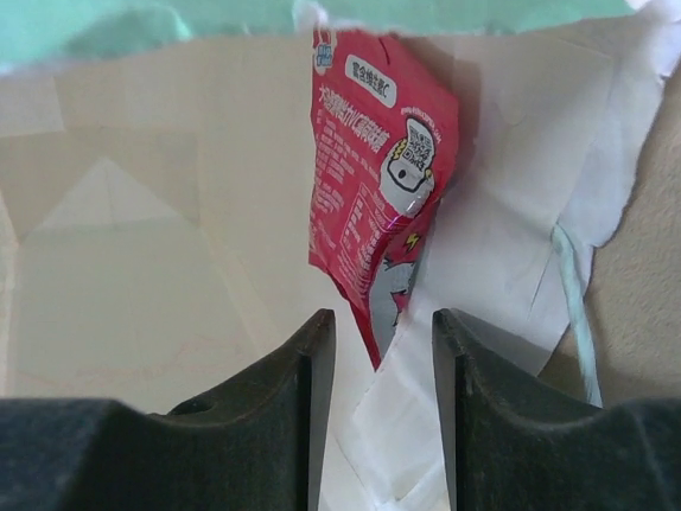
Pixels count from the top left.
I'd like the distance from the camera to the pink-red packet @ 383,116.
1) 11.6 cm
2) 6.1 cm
1

